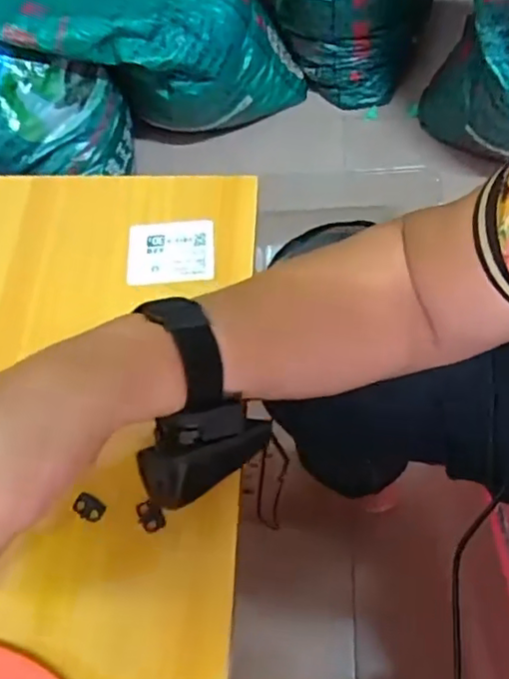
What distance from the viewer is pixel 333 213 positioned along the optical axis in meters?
1.04

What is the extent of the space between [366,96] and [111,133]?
489mm

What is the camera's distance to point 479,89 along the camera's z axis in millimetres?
889

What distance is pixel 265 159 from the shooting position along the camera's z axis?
1179mm

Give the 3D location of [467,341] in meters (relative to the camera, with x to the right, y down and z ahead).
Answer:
(0.131, 0.001, 0.360)

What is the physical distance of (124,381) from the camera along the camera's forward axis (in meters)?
0.28

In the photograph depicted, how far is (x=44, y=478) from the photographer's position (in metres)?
0.26

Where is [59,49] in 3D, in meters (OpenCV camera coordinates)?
(-0.272, -0.416, 0.893)

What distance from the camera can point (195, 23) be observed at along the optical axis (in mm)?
923

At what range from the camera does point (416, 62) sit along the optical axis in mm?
1129

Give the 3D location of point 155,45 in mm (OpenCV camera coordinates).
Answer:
(-140, -435, 910)

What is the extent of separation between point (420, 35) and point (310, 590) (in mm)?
961

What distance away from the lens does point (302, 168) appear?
3.909ft

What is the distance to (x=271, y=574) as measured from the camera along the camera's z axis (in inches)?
31.24

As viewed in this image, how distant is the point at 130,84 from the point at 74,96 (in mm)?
92

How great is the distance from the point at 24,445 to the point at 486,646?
73.7 centimetres
